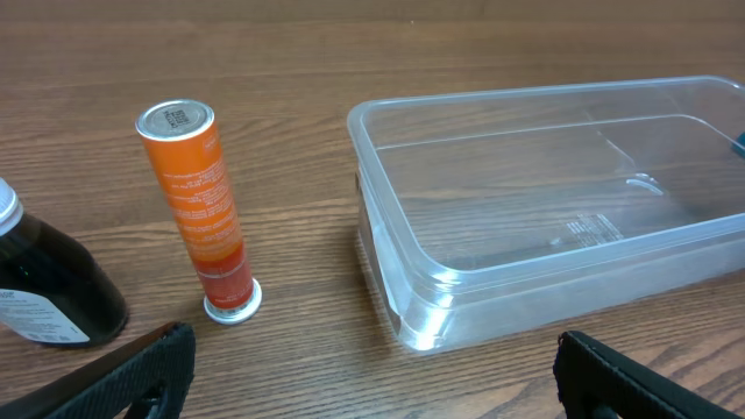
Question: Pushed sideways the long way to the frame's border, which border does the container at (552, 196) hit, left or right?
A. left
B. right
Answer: A. left

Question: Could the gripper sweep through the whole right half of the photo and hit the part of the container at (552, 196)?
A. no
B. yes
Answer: B. yes

